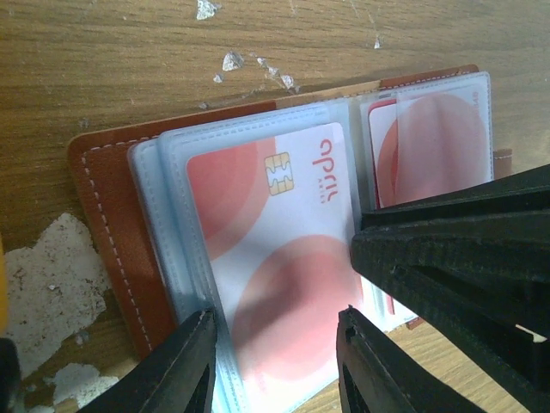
the spot at pixel x=534, y=375 depth estimate (centimeters)	9.3
range the spot at pixel x=83, y=307 to the spot at pixel x=277, y=142 (centimeters)	6.8
camera range to the spot at pixel x=266, y=42 (centimeters)	10.3
camera depth of the spot at pixel x=457, y=346 (centimeters)	10.3
shallower of the spot at pixel x=83, y=307 and the spot at pixel x=367, y=226	spot at pixel x=83, y=307
